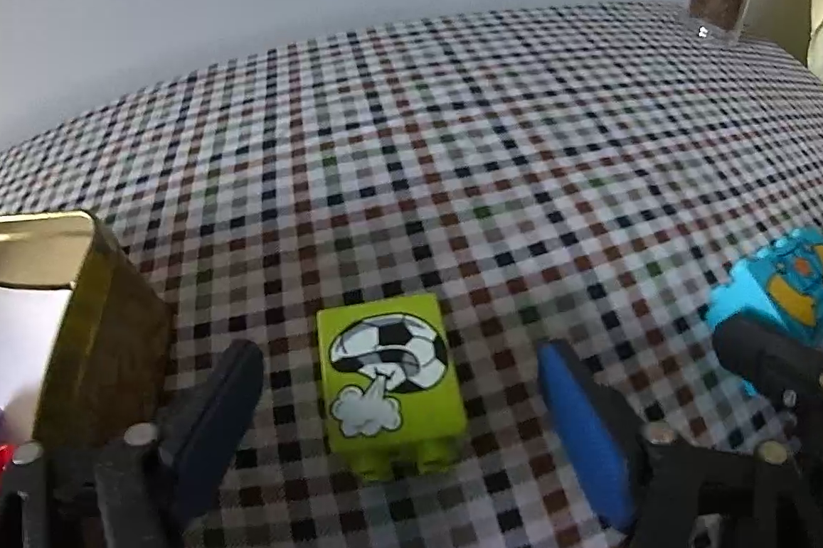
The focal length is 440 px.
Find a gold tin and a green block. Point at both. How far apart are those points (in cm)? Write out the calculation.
Gold tin: at (92, 301), depth ≈ 9.4 cm
Green block: at (391, 382), depth ≈ 9.4 cm
Difference across the image ≈ 8.2 cm
Depth difference = 9.4 − 9.4 = 0.0 cm
Total distance = √(difference across the image² + depth difference²) = √(8.2² + 0.0²) = 8.2 cm
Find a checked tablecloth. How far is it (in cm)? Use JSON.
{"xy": [484, 144], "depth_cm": 19.4}
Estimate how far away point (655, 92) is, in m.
0.225
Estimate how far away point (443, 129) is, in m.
0.201
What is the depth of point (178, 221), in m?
0.171
